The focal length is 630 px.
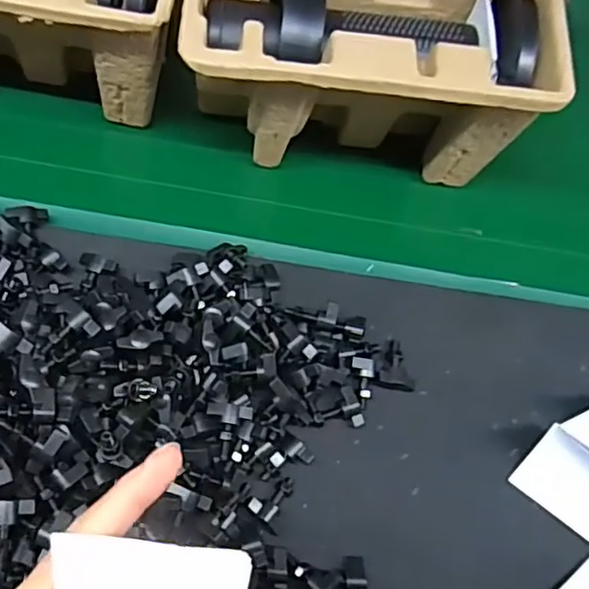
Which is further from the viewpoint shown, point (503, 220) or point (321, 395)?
point (503, 220)

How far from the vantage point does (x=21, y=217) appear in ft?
1.271

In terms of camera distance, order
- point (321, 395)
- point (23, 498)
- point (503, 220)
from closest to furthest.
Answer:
point (23, 498)
point (321, 395)
point (503, 220)

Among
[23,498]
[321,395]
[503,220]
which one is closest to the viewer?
[23,498]

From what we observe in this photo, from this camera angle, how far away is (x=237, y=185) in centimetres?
50.2

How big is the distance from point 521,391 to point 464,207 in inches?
21.63

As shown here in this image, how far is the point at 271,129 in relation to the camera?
424 mm

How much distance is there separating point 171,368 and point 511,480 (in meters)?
0.220

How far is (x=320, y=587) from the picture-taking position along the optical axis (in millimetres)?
330

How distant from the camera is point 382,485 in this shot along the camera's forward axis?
1.250ft

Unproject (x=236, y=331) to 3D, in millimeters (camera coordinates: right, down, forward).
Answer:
(-36, 23, 364)

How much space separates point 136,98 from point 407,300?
0.225 metres

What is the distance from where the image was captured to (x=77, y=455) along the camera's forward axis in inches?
12.17

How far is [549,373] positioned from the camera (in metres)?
0.435

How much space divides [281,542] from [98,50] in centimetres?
31.5

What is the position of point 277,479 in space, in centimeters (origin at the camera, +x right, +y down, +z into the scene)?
(-1.2, 10.9, 36.2)

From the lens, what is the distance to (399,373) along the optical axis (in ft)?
1.322

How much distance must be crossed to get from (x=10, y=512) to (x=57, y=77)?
312 mm

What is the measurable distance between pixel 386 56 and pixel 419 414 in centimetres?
21.1

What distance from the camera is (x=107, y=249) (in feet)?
1.324

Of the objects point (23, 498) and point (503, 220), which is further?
point (503, 220)

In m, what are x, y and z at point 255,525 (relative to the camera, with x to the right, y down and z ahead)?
(-0.024, 0.132, 0.349)
